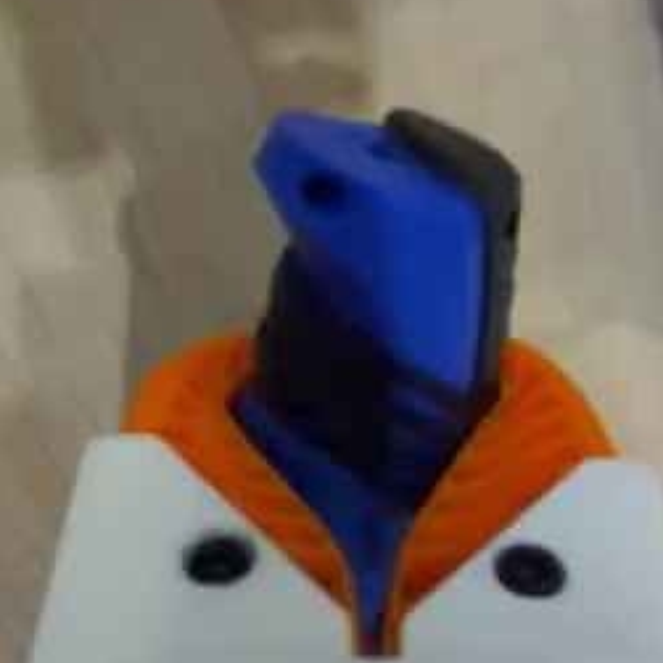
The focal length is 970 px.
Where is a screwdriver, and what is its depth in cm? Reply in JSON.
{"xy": [384, 252], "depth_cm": 14.6}
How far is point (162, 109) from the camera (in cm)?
25.3
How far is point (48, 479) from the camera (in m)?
0.29
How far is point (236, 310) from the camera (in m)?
0.28
